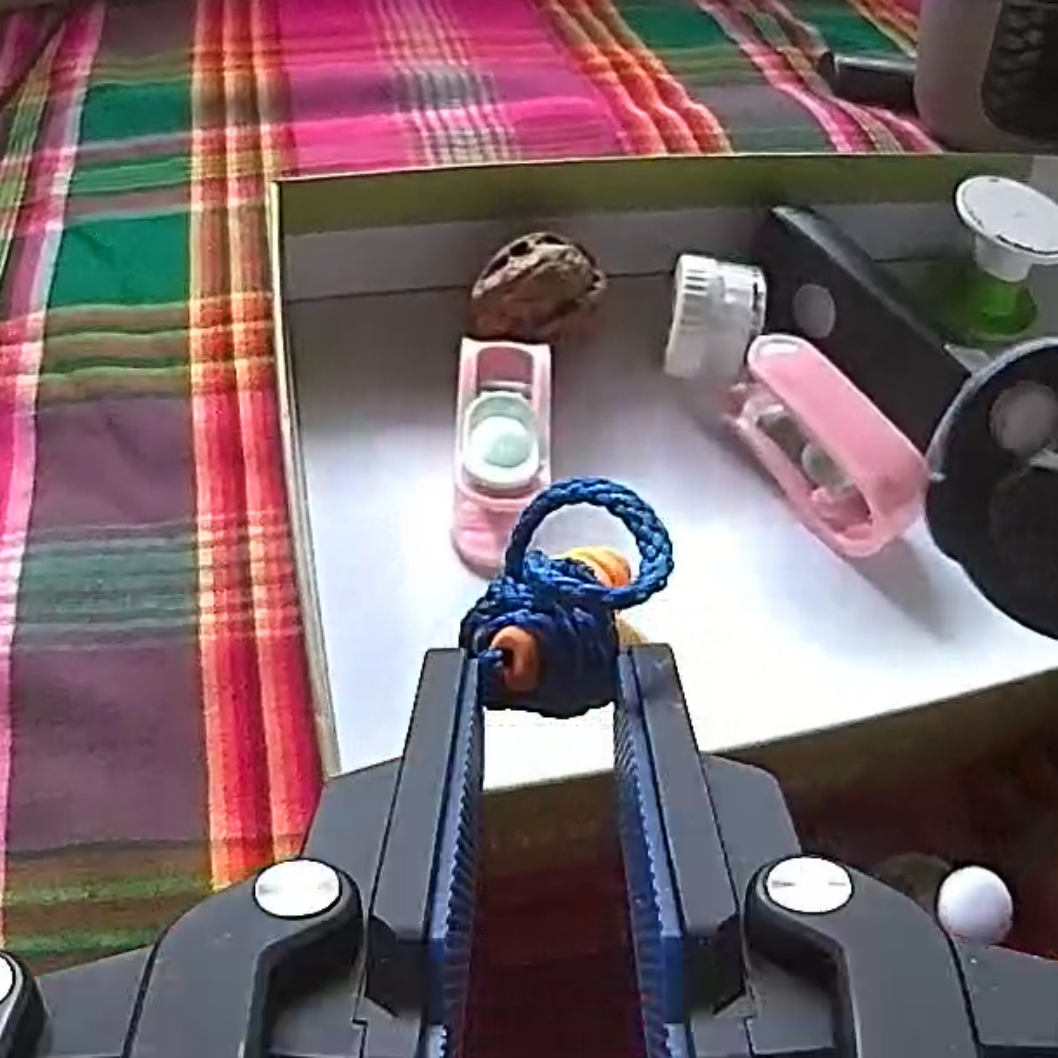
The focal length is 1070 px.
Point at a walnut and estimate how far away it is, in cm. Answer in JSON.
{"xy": [541, 278], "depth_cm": 22.3}
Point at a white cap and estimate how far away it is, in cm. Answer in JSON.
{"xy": [714, 313], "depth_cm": 22.5}
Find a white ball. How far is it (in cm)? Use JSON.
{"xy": [975, 904], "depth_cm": 13.1}
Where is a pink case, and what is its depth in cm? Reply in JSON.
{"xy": [502, 443], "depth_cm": 19.4}
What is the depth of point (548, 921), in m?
0.154
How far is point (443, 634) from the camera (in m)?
0.189
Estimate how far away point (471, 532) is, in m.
0.201
